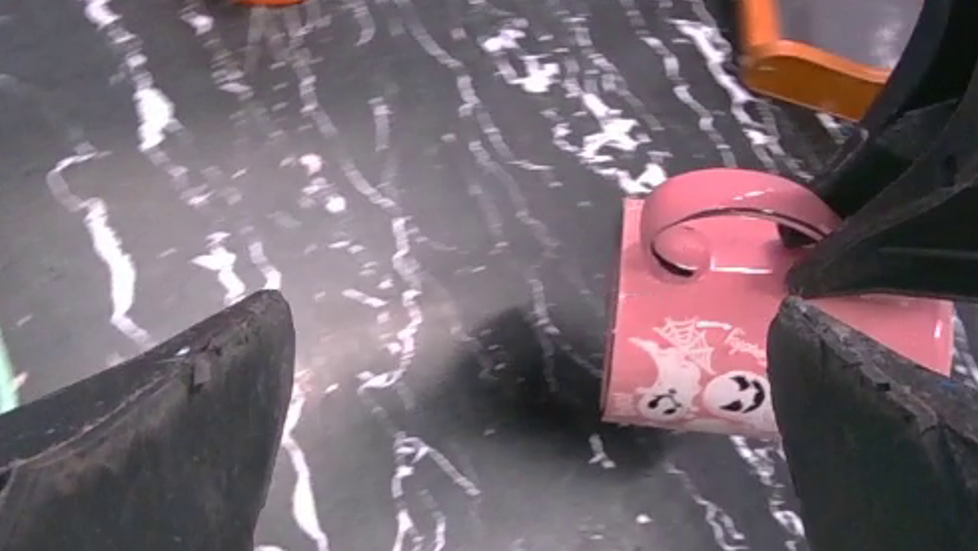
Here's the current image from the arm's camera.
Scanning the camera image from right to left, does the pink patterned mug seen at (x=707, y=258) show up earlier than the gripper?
yes
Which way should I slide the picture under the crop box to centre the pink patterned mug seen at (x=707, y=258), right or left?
left
